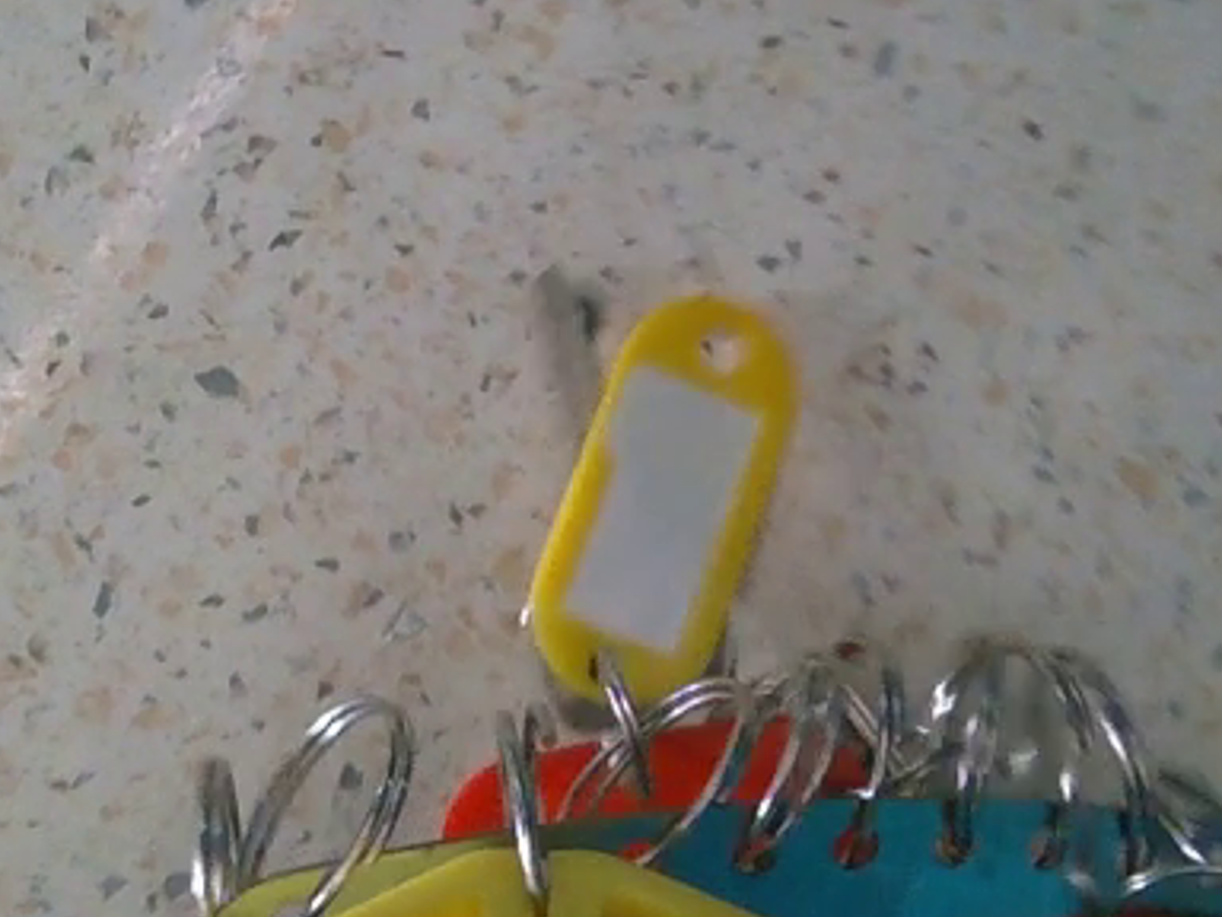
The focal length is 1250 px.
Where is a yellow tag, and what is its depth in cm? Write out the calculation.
Pixel: (653, 536)
Endpoints: (577, 471), (751, 532)
Apparent size = sqrt((751 - 577)^2 + (532 - 471)^2) = 184 px
True size: about 2.2 cm
Distance = focal length * true size / apparent size = 1250 * 2.2 / 184 = 14.9 cm
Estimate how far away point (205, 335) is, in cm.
14.8
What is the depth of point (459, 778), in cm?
14.4
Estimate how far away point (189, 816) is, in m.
0.144
